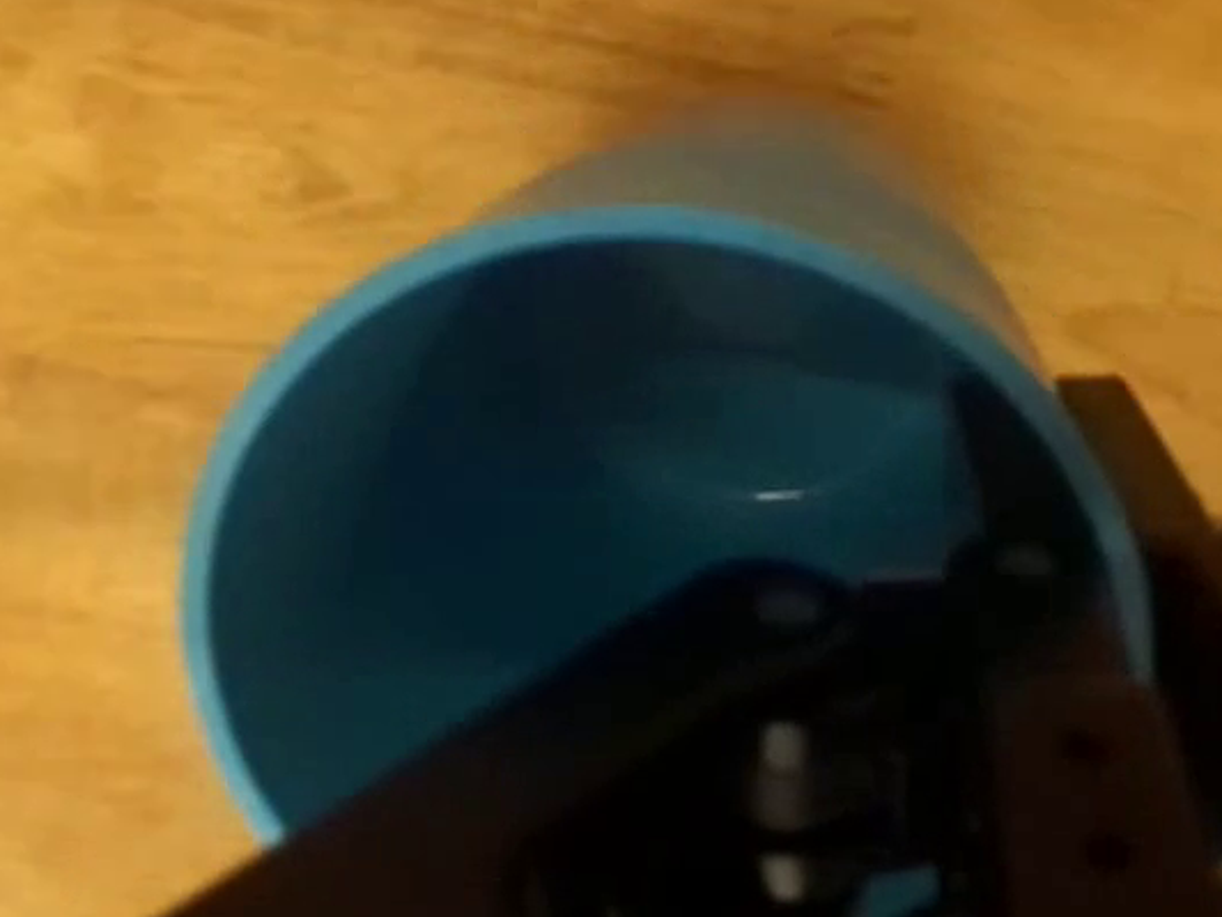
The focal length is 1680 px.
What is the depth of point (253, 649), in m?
0.14
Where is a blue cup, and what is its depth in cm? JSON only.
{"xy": [621, 398], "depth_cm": 22.3}
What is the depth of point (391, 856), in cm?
9.3
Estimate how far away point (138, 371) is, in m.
0.23
